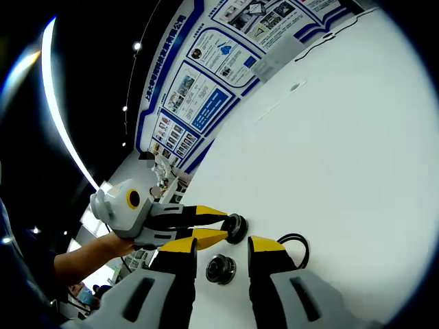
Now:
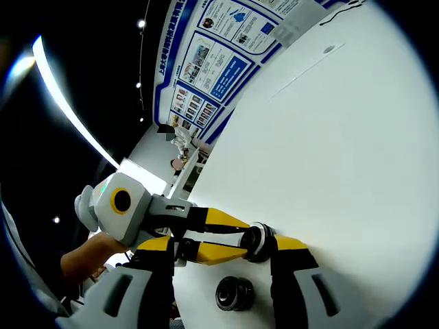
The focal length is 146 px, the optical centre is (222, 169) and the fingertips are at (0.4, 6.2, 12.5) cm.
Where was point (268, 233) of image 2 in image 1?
[242, 221]
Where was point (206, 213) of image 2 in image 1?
[195, 209]
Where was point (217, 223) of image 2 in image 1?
[203, 213]
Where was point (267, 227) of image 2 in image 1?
[242, 218]
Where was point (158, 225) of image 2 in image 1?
[159, 222]
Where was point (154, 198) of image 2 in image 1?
[154, 204]
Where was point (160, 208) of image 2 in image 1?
[160, 210]
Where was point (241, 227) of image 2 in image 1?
[221, 215]
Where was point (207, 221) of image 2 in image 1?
[197, 213]
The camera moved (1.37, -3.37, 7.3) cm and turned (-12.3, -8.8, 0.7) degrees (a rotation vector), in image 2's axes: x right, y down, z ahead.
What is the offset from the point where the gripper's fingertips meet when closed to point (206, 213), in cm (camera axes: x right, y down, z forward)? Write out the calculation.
Match in image 1: (195, 209)
Lens distortion: small
Corrected for the turn = (195, 209) rotated by (12.3, 8.8, -0.7) degrees = (219, 176)
Shift in y = 176 - 213 = -37 px
Pixels from centre = 176 - 169 = 7 px
Depth = (focal length * move down - pixels from centre * move ahead) / shift = (146 * (-3.37) - 7 * 7.3) / (-37) = (-492.02 - 51.1) / (-37) = -543.12 / (-37) = 14.7 cm
Right of the camera: about -1.7 cm
Down from the camera: about 4.6 cm
Offset = (right, down, depth) - fingertips = (-1.7, 4.6, 14.7) - (0.4, 6.2, 12.5) = (-2.1, -1.6, 2.2) cm
Would the fingertips close on that exact spot? no
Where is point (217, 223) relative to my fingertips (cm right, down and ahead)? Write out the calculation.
Match in image 1: (203, 213)
Lens distortion: small
Corrected for the turn = (203, 213) rotated by (12.3, 8.8, -0.7) degrees = (226, 180)
Shift in y = 180 - 223 = -43 px
Pixels from centre = 180 - 169 = 11 px
Depth = (focal length * move down - pixels from centre * move ahead) / shift = (146 * (-3.37) - 11 * 7.3) / (-43) = (-492.02 - 80.3) / (-43) = -572.32 / (-43) = 13.3 cm
Right of the camera: about -0.5 cm
Down from the camera: about 5.1 cm
Offset = (right, down, depth) - fingertips = (-0.5, 5.1, 13.3) - (0.4, 6.2, 12.5) = (-0.9, -1.1, 0.8) cm
Would the fingertips close on that exact spot? maybe
